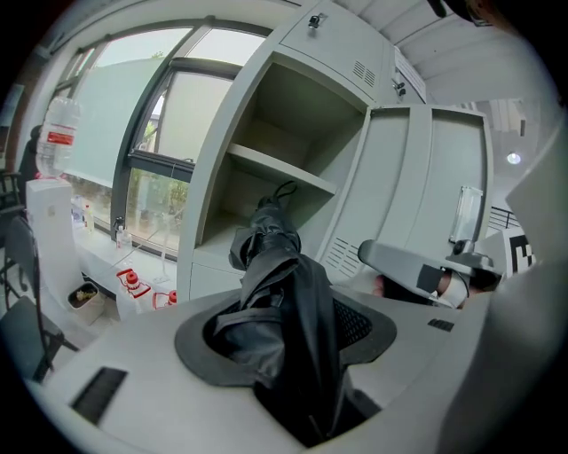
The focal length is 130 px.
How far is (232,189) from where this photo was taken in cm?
57.6

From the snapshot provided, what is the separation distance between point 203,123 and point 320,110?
0.959 m

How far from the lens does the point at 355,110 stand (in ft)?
0.810

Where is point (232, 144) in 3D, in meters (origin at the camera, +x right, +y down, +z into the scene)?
(-0.102, -0.162, 0.233)

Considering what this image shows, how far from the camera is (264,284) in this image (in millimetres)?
87

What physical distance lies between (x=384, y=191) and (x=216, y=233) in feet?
1.254

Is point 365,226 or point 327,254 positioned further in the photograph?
point 327,254

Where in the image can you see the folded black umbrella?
(277,267)

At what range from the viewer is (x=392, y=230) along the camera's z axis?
0.183 m

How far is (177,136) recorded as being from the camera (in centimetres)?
76.8

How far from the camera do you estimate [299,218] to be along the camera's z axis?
476 mm

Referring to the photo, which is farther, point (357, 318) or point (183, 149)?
point (183, 149)

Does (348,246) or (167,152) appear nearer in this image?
(348,246)

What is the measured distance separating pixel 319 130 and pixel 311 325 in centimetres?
56.9

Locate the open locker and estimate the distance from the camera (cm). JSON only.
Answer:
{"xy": [218, 168], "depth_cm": 20.9}

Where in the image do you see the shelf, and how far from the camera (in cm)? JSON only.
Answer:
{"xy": [282, 171], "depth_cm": 27.7}

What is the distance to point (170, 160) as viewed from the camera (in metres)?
0.704

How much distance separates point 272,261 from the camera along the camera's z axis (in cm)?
9.7

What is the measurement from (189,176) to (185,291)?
83.2 centimetres

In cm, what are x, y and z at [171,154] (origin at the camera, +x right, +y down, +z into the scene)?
(-89.5, -56.3, 80.3)
